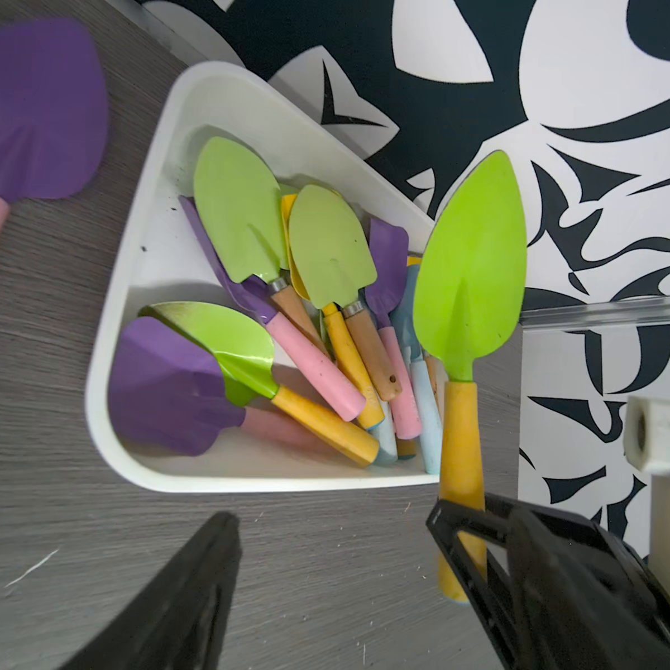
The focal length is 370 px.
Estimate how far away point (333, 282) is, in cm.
32.3
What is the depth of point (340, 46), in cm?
31.3
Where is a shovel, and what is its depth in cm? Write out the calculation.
Position in the image: (470, 282)
Edge pixels: (413, 317), (510, 334)
Size in the image = sqrt((510 - 413)^2 + (334 - 317)^2) = 98 px
True size: about 5.4 cm
Depth = focal length * true size / size in the image = 370 * 5.4 / 98 = 20.4 cm
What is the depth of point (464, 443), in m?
0.19
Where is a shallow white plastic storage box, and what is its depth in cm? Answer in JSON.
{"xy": [221, 101], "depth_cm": 25.1}
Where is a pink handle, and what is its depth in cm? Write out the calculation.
Position in the image: (314, 364)
Edge pixels: (272, 319), (358, 414)
Size in the image = sqrt((358 - 272)^2 + (414 - 319)^2) = 128 px
True size: about 9.9 cm
Depth = focal length * true size / size in the image = 370 * 9.9 / 128 = 28.6 cm
